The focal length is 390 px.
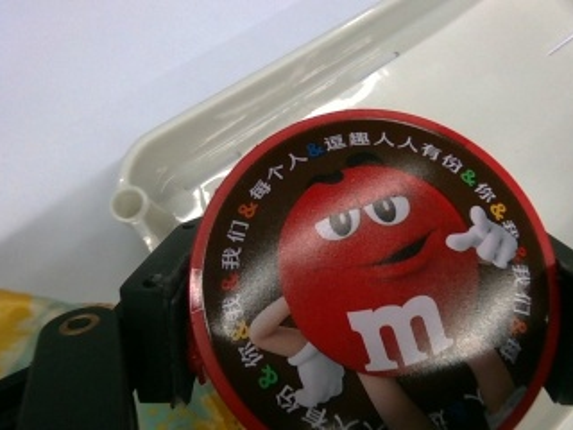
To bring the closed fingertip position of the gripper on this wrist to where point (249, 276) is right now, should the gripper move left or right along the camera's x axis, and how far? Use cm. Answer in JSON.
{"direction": "left", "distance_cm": 2.6}

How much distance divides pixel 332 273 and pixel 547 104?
0.771ft

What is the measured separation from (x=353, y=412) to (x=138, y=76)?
8.90 inches

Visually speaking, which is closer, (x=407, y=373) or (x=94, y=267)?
(x=407, y=373)

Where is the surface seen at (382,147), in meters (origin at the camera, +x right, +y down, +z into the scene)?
(0.019, -0.013, 0.075)

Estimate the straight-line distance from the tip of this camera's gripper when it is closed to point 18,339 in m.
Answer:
0.096

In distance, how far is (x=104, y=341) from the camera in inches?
2.47

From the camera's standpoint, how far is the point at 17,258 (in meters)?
0.207

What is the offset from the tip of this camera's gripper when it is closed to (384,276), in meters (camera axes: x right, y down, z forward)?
(-0.001, 0.004, -0.043)

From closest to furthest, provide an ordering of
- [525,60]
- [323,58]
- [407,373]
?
[407,373] < [323,58] < [525,60]

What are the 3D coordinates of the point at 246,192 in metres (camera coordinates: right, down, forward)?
(-0.007, -0.004, 0.074)

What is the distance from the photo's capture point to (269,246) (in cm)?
7.1

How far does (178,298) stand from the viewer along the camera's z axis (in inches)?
2.88

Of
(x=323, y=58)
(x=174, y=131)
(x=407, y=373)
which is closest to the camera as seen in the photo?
(x=407, y=373)

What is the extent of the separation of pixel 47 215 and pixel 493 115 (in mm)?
258

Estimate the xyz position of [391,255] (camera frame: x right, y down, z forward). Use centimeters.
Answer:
(1.9, 0.7, 7.0)

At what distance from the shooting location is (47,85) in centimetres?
23.2

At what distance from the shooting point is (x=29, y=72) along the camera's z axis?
0.769 feet

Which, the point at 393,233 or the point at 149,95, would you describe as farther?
the point at 149,95

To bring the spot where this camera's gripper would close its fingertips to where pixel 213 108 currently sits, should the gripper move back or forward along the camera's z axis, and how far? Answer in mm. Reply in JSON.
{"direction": "forward", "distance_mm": 77}

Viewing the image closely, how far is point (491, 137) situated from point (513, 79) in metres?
0.044

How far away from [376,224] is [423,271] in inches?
0.48

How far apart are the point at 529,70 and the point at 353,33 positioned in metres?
0.122

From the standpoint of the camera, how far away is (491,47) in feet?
0.781

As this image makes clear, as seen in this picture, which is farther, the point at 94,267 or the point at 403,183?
the point at 94,267

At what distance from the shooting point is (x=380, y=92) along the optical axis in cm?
23.0

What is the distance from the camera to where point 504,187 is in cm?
7.3
